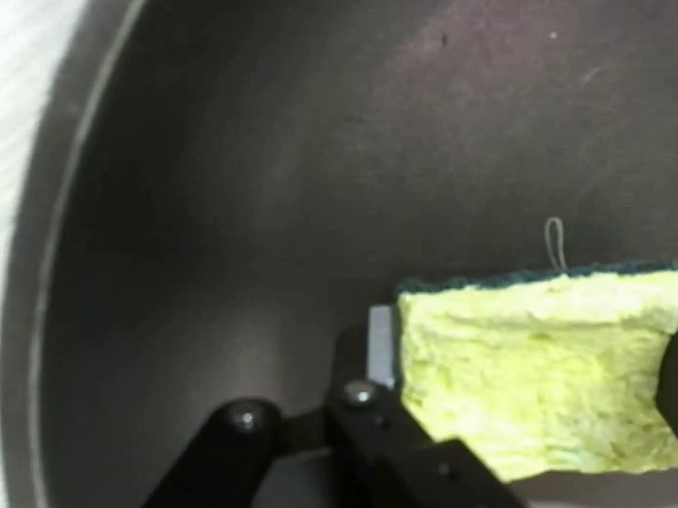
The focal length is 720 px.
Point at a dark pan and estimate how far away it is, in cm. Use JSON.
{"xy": [234, 191], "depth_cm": 16.2}
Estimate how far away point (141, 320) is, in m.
0.167
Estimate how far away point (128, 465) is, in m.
0.177
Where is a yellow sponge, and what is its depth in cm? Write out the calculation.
Pixel: (547, 387)
Opposite edges: (541, 276), (553, 471)
Size in pixels = √((553 - 541)² + (471 - 276)²) = 195 px
Physical size ≈ 4.4 cm
Depth = focal length · physical size / size in pixels = 720 · 4.4 / 195 = 16.2 cm
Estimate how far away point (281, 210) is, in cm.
16.4
